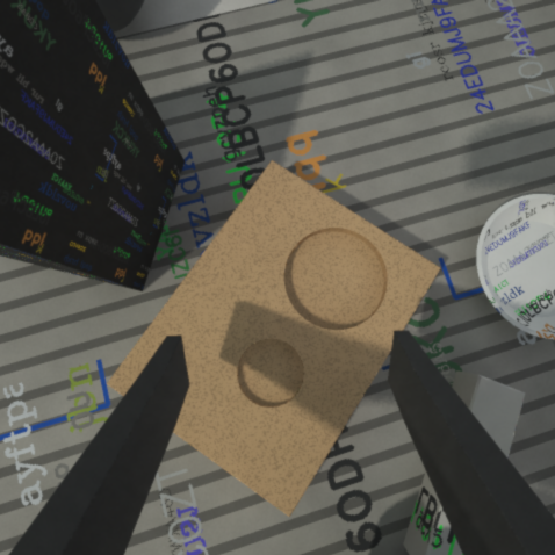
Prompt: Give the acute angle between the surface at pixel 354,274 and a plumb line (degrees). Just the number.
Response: 90

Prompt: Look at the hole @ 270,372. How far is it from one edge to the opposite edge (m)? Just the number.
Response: 0.029

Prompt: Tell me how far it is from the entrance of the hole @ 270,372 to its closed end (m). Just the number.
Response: 0.004

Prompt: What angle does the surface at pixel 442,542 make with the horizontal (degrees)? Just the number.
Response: 0

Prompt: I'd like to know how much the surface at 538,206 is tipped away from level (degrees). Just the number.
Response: 49

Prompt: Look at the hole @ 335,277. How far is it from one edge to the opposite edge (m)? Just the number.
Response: 0.047

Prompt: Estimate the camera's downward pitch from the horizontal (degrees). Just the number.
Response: 80

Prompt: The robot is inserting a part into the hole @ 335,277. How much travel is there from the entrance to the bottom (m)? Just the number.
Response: 0.006

